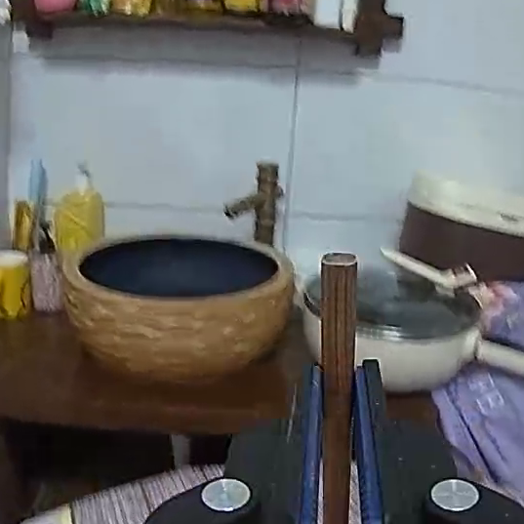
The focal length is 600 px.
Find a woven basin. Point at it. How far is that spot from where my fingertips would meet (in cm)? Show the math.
Where the fingertips would meet: pixel (333, 378), depth ≈ 13.1 cm
Woven basin: pixel (157, 306), depth ≈ 78.7 cm
Forward = object depth − fingertip depth = 78.7 − 13.1 = 65.6 cm
Right of the fingertips ≈ -23.9 cm
Down from the fingertips ≈ 8.1 cm
Distance = √(forward² + right² + down²) = √(65.6² + (-23.9)² + 8.1²) = 70.3 cm
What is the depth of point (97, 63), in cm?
109.7
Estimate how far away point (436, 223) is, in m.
1.057
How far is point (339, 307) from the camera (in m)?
0.115
